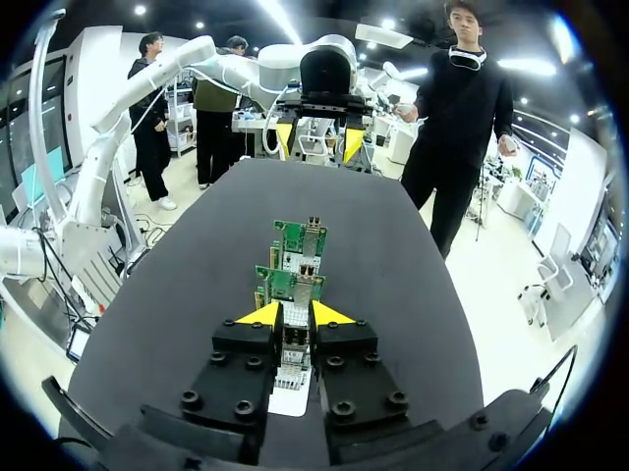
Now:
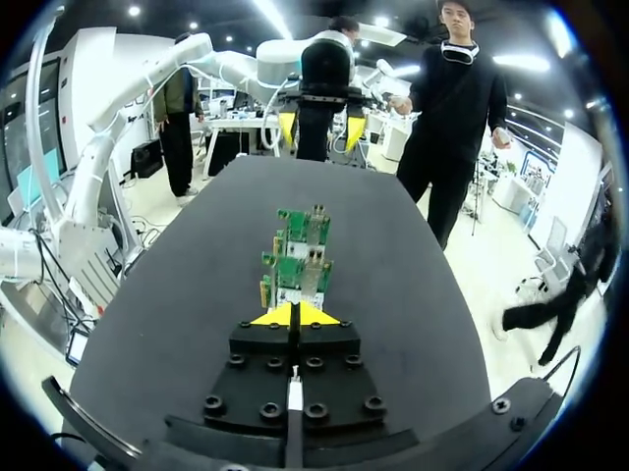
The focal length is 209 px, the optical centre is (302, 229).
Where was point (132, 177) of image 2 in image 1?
[137, 175]
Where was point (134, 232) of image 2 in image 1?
[137, 230]
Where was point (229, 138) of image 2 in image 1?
[235, 139]
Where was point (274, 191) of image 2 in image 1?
[275, 196]
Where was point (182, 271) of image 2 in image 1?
[180, 275]
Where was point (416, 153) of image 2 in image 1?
[421, 159]
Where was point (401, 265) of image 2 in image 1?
[399, 275]
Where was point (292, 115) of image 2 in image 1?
[289, 126]
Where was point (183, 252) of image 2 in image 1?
[182, 256]
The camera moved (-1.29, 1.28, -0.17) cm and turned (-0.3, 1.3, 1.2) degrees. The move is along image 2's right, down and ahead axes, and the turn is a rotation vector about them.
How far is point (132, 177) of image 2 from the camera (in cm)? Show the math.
Same point in image 1: (137, 175)
Lens distortion: too large to triangulate
Depth by eye ≈ 242.7 cm
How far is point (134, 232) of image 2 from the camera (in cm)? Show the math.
Same point in image 1: (137, 230)
Lens distortion: too large to triangulate
Depth by eye ≈ 123.4 cm
